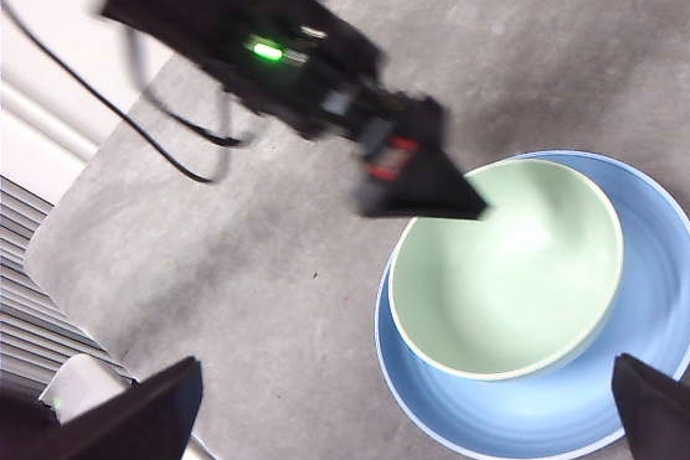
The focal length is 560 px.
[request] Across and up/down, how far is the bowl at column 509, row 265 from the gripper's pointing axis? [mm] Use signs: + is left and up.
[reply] [-67, -77]
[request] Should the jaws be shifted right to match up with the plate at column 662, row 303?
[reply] Yes
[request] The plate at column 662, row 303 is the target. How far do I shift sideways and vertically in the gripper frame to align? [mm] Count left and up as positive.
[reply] [-142, -75]
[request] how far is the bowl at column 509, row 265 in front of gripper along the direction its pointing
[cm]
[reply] 23.1
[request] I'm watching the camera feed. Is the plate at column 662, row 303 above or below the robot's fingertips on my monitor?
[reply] Above
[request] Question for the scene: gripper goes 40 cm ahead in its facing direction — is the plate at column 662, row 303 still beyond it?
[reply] No
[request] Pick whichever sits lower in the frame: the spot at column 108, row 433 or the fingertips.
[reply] The spot at column 108, row 433
